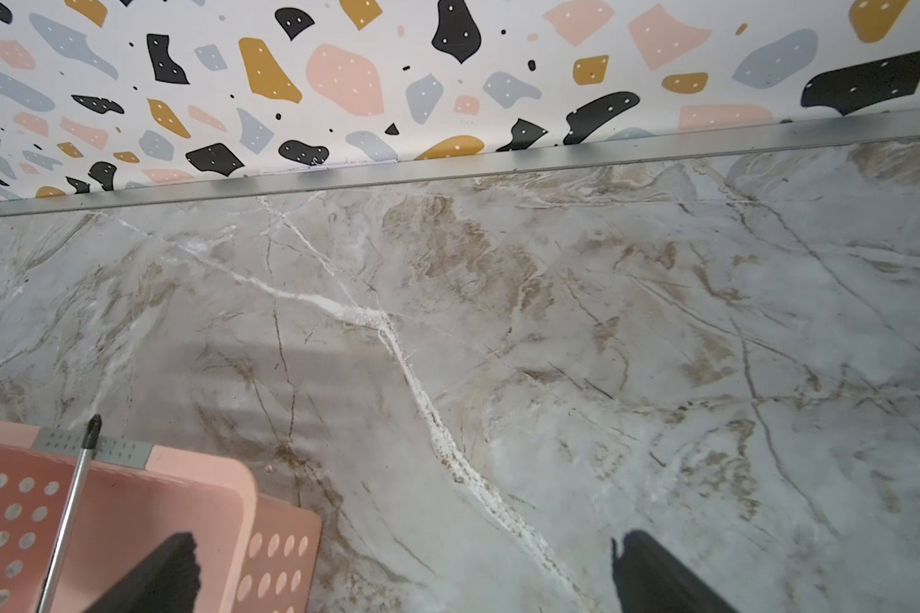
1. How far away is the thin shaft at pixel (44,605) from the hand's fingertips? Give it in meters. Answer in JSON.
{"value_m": 0.209}
